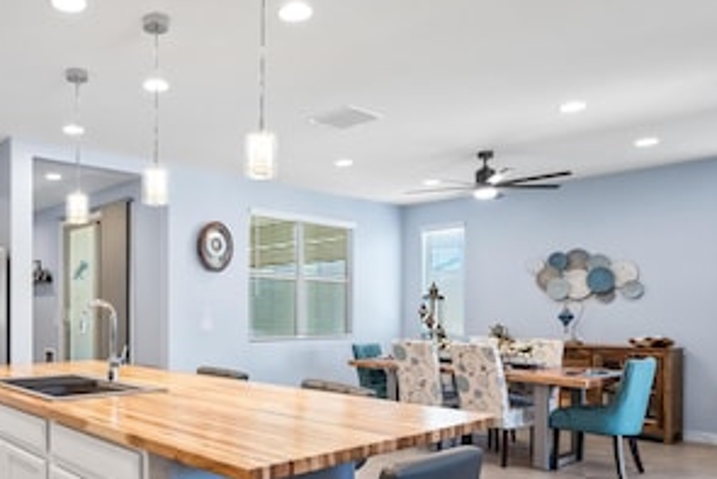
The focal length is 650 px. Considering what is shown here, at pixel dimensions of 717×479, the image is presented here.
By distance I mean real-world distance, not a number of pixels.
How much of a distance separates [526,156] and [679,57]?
2304 millimetres

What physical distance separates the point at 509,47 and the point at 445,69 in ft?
1.22

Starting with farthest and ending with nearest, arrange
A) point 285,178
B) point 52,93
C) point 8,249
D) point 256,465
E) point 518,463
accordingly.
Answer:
point 285,178 → point 518,463 → point 8,249 → point 52,93 → point 256,465

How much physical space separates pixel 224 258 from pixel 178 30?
344cm

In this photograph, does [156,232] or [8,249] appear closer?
[8,249]

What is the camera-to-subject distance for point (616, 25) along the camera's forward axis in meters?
3.71

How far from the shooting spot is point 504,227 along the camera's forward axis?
8.11 m

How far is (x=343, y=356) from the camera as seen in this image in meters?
7.91

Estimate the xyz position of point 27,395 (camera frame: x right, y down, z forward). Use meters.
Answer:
(-1.30, 0.61, 2.30)

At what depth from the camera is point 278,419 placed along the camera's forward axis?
2.07 meters

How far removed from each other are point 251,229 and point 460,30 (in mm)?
3862

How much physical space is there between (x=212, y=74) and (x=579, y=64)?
2067 mm

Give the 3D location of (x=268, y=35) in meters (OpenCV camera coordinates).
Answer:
(-0.48, -1.02, 3.38)

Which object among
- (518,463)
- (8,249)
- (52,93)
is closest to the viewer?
(52,93)

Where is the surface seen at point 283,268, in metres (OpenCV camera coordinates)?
(-0.89, 0.34, 7.34)

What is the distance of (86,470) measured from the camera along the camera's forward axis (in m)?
1.89

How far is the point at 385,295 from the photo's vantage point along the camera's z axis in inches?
339

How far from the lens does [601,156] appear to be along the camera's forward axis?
263 inches

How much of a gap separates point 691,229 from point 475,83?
3677mm

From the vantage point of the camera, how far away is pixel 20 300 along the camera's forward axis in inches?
184

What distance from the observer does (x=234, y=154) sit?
5751 millimetres

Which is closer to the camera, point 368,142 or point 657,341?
point 368,142

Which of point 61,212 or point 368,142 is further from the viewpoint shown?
point 61,212
